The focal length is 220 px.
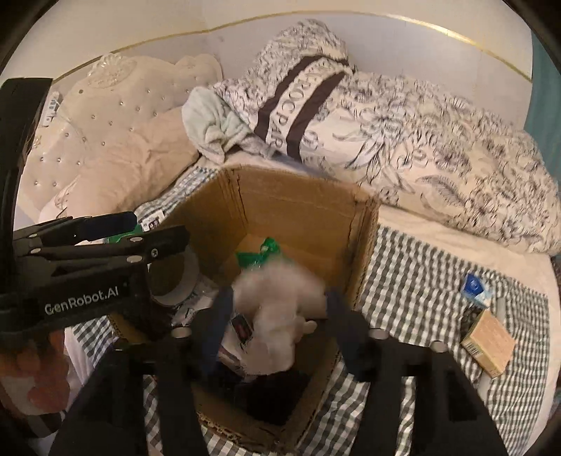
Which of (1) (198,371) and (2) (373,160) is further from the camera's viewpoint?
(2) (373,160)

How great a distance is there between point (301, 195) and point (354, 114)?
260 mm

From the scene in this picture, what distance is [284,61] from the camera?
47.7 centimetres

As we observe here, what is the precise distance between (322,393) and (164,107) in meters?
1.45

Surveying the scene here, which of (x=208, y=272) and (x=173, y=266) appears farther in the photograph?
(x=208, y=272)

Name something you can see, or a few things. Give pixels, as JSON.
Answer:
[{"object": "tan carton", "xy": [489, 346]}]

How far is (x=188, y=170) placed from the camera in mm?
588

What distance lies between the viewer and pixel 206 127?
562mm

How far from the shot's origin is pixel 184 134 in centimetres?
56.9

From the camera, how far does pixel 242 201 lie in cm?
35.7

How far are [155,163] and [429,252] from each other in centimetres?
68.9

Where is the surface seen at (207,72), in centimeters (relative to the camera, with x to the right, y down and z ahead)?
(-50.9, -115.3, 114.3)

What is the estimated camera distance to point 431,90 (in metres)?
0.42

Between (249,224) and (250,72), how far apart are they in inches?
33.83

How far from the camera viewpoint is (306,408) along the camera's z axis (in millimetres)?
113

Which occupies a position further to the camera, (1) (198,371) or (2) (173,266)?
(2) (173,266)

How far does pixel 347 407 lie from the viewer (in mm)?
202

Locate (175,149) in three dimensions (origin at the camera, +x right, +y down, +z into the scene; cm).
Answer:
(-30.8, -25.4, 55.0)
